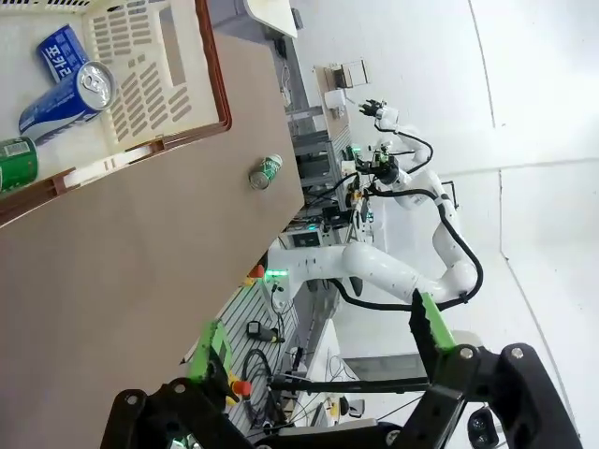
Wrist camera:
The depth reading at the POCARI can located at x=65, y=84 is 0.25 m.
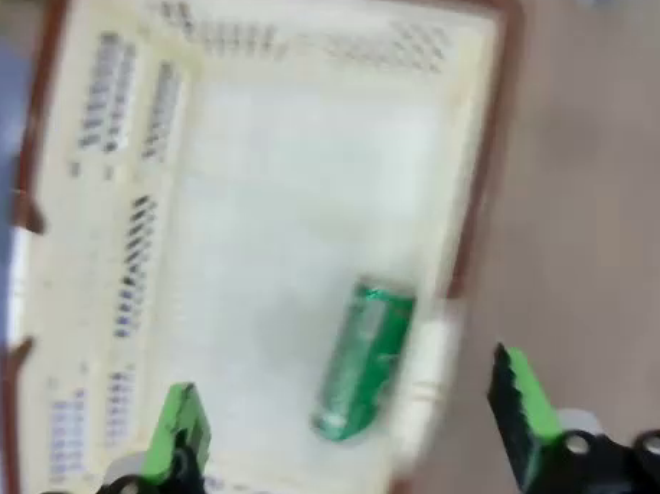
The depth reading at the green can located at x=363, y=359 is 0.39 m.
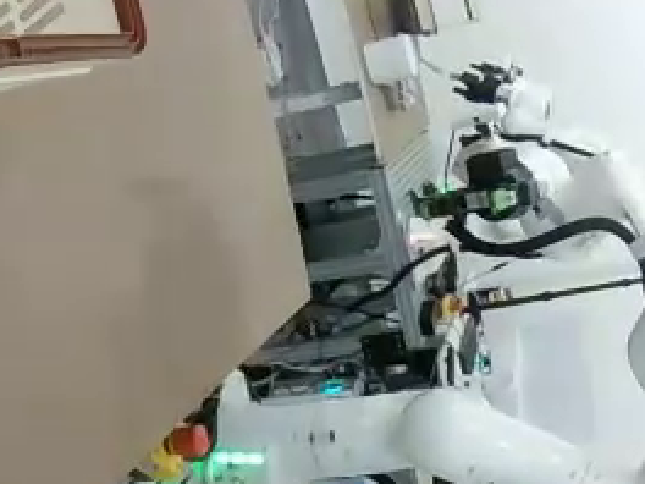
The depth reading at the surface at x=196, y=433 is 1.01 m.
